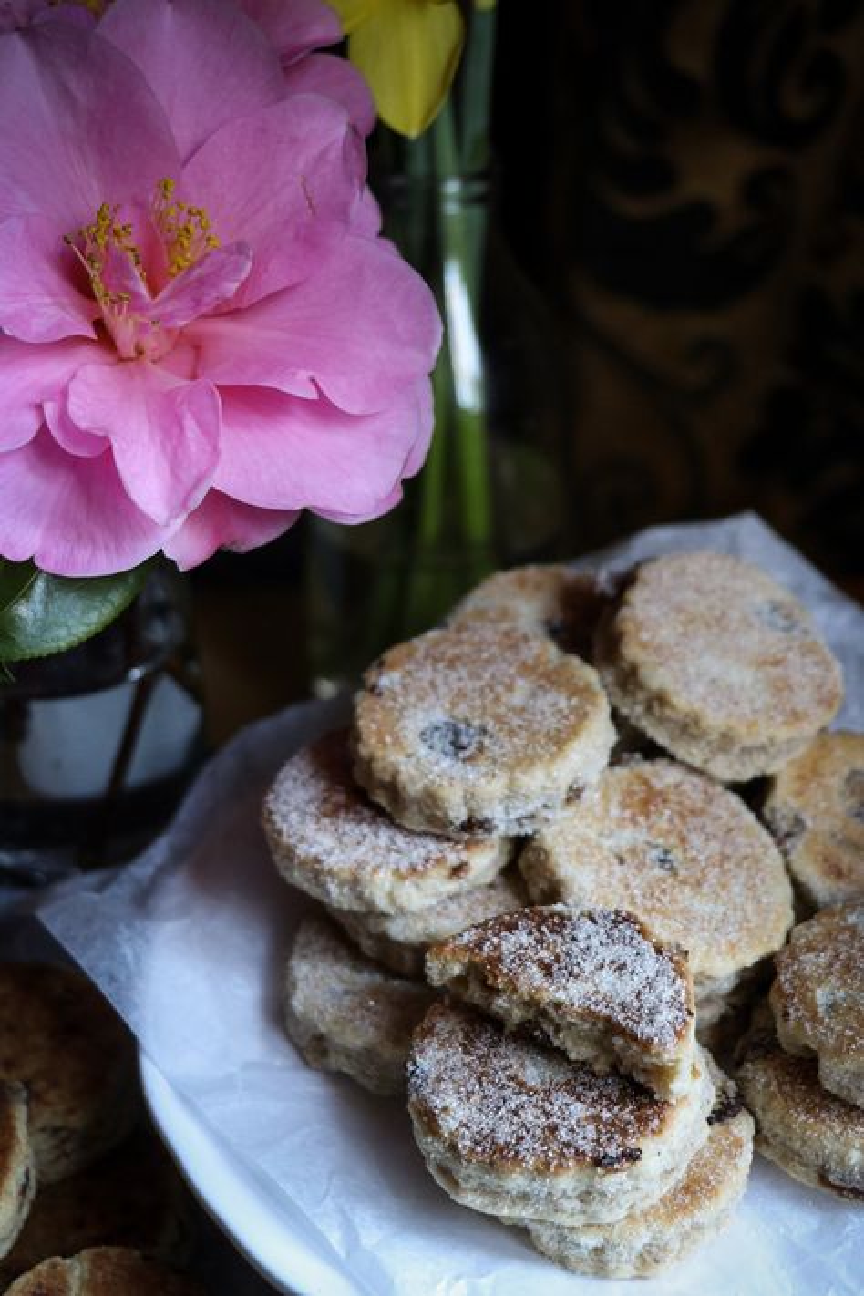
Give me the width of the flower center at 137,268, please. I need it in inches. The flower center at 137,268: about 1.0 inches.
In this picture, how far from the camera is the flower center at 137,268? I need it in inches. Depth: 20.3 inches.
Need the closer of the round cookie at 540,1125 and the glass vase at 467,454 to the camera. Closer: the round cookie
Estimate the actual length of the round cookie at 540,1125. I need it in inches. It measures roughly 2.3 inches.
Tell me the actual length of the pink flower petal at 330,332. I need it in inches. I make the pink flower petal at 330,332 about 2.0 inches.
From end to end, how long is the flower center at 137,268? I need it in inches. My estimate is 1.5 inches.
